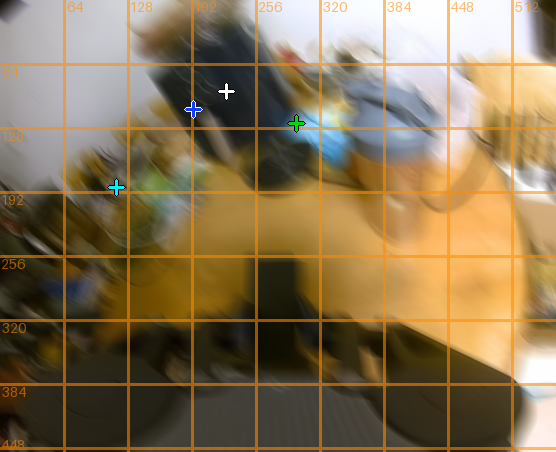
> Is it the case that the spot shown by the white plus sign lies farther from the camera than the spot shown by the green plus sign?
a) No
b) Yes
a
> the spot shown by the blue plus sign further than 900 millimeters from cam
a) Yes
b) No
b
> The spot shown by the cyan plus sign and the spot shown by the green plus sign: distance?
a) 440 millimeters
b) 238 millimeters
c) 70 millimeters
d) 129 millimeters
a
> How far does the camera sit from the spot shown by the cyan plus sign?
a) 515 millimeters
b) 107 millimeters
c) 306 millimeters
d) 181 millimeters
a
